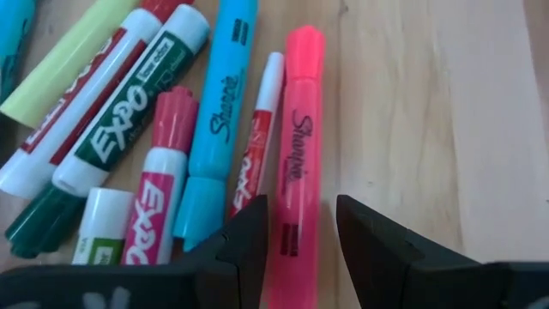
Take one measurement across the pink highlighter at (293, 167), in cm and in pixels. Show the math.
Real size ~ 1.7 cm
Edges: (278, 167), (320, 168)
Size in the image = sqrt((320 - 278)**2 + (168 - 167)**2) = 42 px
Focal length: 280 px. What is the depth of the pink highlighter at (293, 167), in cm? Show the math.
Depth = focal length * real size / size in the image = 280 * 1.7 / 42 = 11.3 cm
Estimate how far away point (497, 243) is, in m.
0.119
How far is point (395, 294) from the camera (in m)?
0.064
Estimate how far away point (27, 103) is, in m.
0.113
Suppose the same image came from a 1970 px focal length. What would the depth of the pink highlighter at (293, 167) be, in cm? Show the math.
Depth = focal length * real size / size in the image = 1970 * 1.7 / 42 = 79.7 cm
